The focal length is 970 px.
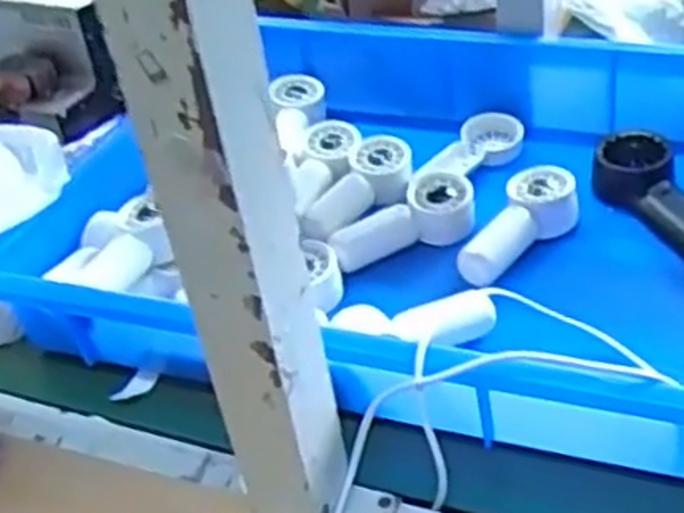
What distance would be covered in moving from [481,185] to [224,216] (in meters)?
0.387

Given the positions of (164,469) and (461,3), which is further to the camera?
(461,3)

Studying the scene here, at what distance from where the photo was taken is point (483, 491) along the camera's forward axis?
0.546 meters

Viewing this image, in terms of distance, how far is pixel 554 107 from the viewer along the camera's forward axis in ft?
2.610

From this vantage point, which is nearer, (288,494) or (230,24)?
(230,24)

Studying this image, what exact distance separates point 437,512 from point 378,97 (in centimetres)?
44.6

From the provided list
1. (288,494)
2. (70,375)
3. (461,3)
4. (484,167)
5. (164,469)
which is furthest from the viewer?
(461,3)

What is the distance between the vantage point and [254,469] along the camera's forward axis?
490 mm

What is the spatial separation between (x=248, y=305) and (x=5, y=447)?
0.806ft

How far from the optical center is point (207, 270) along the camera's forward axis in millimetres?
414

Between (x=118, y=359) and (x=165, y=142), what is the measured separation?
29.9 centimetres

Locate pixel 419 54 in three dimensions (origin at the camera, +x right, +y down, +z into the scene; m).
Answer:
(0.067, -0.171, 0.829)

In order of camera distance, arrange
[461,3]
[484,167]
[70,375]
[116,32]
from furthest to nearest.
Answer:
[461,3] > [484,167] > [70,375] > [116,32]

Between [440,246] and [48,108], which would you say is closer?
[440,246]

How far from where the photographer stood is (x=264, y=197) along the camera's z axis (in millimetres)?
404

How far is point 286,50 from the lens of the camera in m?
0.857

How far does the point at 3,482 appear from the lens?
56.8cm

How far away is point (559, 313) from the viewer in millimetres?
615

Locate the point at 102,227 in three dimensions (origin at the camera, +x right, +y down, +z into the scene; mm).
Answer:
(-167, -19, 694)

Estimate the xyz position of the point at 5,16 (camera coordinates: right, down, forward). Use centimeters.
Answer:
(-29.8, -21.2, 90.0)

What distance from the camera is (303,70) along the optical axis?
2.863ft

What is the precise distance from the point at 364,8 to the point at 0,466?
1.694ft

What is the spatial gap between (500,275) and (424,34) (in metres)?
0.263
